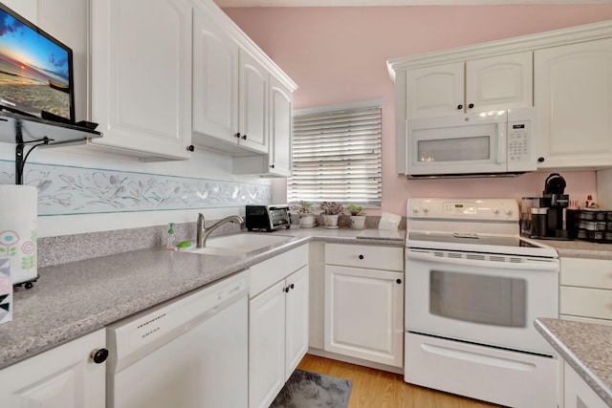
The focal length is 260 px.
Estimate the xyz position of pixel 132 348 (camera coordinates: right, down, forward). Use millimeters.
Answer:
(-452, 376, 673)

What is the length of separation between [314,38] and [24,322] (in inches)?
113

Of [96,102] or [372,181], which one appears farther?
[372,181]

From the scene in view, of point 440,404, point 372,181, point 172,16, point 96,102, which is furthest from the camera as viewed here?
point 372,181

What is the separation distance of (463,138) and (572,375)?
1.65 metres

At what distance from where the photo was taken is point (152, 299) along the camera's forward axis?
72 centimetres

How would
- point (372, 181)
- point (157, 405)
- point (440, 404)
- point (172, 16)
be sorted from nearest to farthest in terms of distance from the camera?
point (157, 405) < point (172, 16) < point (440, 404) < point (372, 181)

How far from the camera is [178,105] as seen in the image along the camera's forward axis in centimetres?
126

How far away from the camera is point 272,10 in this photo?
270 cm

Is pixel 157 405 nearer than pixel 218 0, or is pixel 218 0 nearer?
pixel 157 405

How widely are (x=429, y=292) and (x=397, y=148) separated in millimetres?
1055

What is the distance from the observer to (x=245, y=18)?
2.80 m

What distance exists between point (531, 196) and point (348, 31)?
2.12 metres

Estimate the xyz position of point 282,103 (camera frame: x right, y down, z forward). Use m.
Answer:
(-0.20, -0.86, 2.22)

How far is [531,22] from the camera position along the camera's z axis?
201cm

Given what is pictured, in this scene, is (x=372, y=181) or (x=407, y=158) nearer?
(x=407, y=158)

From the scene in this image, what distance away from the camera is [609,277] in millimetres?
1329

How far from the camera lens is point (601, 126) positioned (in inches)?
62.9

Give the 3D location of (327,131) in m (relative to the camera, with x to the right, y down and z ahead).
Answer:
(0.22, -0.73, 2.59)

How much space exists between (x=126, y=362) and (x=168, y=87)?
3.62ft

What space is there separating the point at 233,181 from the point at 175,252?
937 mm

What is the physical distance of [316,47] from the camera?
2.58 meters

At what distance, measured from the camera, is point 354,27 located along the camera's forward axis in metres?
2.44
